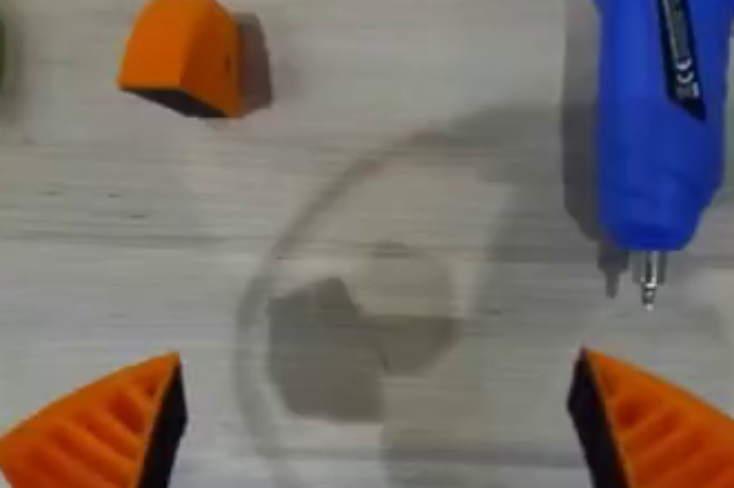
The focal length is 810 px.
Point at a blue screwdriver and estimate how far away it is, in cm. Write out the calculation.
Pixel: (666, 83)
Endpoints: (597, 126), (724, 126)
Apparent size = 724 - 597 = 127 px
Physical size ≈ 4.4 cm
Distance = focal length · physical size / apparent size = 810 · 4.4 / 127 = 28.1 cm
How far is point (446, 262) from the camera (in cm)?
34.1
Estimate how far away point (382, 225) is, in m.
0.340
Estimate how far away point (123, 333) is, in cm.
35.3
